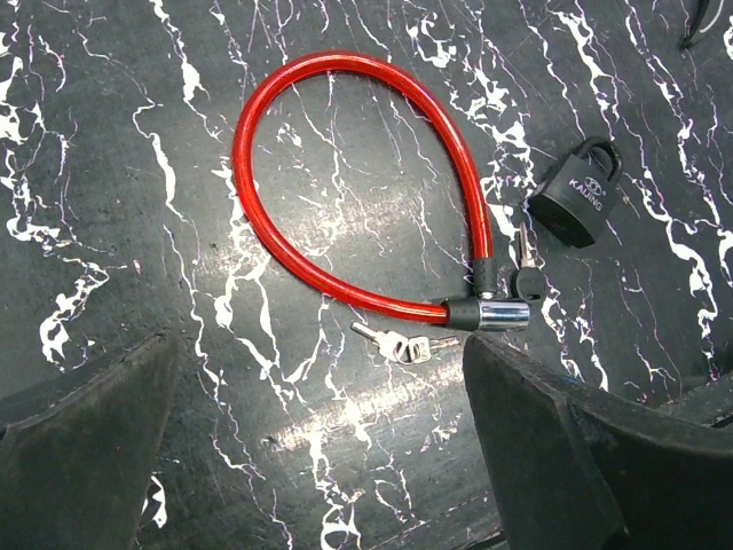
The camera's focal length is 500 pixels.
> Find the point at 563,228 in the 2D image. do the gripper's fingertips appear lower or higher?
Lower.
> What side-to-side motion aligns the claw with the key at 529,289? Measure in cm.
Right 15 cm.
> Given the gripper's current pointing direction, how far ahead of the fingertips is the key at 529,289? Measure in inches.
About 6 in.
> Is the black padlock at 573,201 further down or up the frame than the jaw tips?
Up.
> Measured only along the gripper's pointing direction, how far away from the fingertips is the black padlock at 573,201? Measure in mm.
About 191 mm.
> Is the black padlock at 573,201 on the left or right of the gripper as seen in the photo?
Right.
